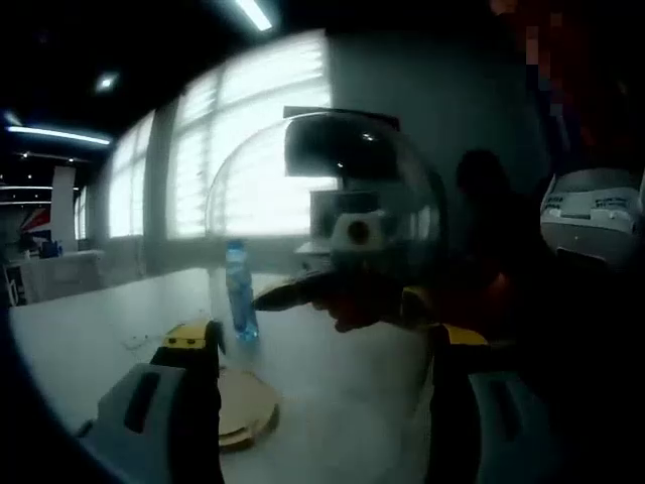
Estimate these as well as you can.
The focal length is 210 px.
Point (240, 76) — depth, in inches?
approximately 57.0 in
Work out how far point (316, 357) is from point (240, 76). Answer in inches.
approximately 85.7 in
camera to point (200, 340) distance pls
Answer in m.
approximately 0.078 m
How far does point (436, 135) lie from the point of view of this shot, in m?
approximately 1.063 m
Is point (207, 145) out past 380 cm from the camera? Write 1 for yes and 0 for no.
0
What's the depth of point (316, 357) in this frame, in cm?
approximately 33.8 cm
